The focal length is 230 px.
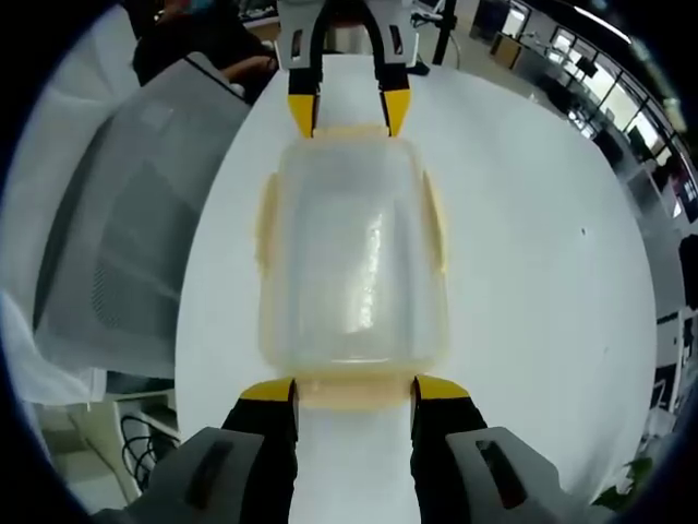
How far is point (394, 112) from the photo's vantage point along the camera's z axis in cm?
14.5

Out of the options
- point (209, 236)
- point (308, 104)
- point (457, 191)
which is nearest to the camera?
point (308, 104)

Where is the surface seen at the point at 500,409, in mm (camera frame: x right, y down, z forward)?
(153, 146, 171)

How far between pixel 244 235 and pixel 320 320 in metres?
0.132

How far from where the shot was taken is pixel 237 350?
188 mm

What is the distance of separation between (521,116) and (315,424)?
0.693 meters

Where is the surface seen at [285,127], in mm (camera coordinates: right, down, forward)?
(-98, -207, 282)

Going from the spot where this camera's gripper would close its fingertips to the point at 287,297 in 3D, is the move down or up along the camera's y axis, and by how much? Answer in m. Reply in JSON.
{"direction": "up", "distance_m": 0.034}

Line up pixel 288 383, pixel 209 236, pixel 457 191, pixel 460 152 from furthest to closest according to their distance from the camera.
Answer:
pixel 460 152 → pixel 457 191 → pixel 209 236 → pixel 288 383

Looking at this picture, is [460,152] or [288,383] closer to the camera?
[288,383]

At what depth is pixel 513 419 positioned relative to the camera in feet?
0.542

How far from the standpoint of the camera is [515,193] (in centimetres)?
25.7

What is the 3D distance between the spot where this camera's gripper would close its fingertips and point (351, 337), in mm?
35

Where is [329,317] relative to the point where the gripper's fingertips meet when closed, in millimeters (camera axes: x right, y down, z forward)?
(-28, -21, 37)

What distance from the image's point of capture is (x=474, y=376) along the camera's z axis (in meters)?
0.184

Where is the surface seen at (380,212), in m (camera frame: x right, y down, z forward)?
(0.024, -0.049, 0.194)

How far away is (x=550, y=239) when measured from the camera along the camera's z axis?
0.774ft

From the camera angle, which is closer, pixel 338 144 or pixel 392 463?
pixel 392 463

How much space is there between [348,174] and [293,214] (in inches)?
2.62

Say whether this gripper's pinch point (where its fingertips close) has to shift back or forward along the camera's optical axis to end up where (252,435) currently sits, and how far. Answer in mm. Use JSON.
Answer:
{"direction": "back", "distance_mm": 71}

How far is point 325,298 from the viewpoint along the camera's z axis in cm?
16.9

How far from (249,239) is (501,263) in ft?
0.905

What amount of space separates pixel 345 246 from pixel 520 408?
10.16 inches

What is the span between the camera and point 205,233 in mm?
226

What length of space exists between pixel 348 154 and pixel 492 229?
7.30 inches

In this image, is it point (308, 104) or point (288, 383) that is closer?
point (288, 383)

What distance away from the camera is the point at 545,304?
0.207m
